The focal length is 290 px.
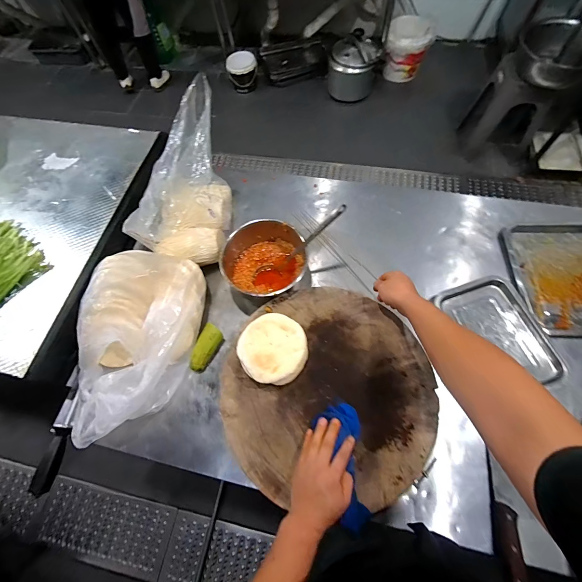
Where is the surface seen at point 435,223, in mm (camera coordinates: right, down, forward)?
(393, -184, 788)

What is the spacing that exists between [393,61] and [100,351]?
2.575 meters

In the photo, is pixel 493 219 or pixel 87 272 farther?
pixel 493 219

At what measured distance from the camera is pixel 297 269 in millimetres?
706

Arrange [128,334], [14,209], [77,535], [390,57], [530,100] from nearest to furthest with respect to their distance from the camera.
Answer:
[128,334]
[14,209]
[77,535]
[530,100]
[390,57]

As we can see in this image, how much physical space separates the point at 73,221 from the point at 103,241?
0.333 feet

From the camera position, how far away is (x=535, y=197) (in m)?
1.794

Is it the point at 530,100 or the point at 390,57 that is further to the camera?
the point at 390,57

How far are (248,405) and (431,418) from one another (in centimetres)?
33.7

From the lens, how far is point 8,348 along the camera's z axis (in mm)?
615

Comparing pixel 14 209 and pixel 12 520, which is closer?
pixel 14 209

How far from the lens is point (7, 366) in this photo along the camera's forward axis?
0.583m

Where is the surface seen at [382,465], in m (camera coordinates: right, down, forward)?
(0.159, 0.301, 0.501)

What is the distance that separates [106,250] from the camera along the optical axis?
0.698 meters

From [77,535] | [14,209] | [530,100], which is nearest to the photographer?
[14,209]

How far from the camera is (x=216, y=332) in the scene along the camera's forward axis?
647 mm

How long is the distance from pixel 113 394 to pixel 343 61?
241.3 centimetres

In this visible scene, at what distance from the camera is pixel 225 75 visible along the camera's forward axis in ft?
7.409

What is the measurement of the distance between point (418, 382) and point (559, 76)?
1.826 metres

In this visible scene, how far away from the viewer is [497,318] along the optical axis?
65.2 centimetres

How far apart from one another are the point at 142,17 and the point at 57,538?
9.879 feet

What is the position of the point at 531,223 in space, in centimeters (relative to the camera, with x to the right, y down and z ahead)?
(61.8, -17.4, 74.6)

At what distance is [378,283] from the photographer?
600 millimetres
